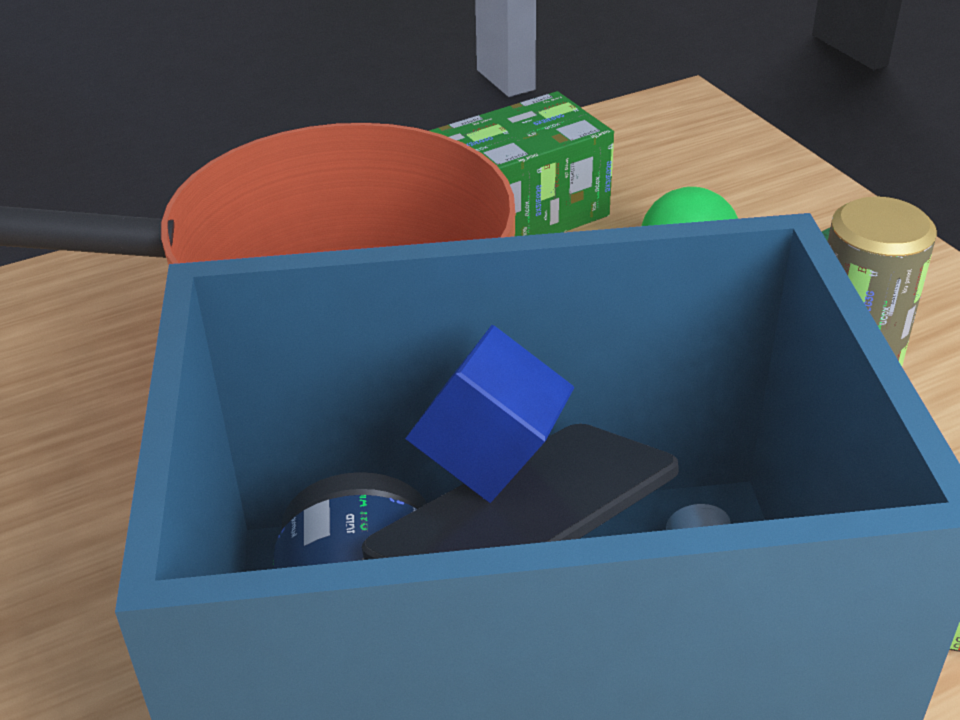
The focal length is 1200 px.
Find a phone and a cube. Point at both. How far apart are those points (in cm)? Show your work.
Phone: at (536, 498), depth ≈ 53.7 cm
Cube: at (491, 414), depth ≈ 51.4 cm
Difference in the image plane ≈ 4.4 cm
Depth difference = 53.7 - 51.4 = 2.3 cm
Total distance = √(difference in the image plane² + depth difference²) = √(4.4² + 2.3²) = 5.0 cm
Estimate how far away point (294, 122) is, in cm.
247.1
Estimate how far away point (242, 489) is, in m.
0.626
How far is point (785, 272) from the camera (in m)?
0.574
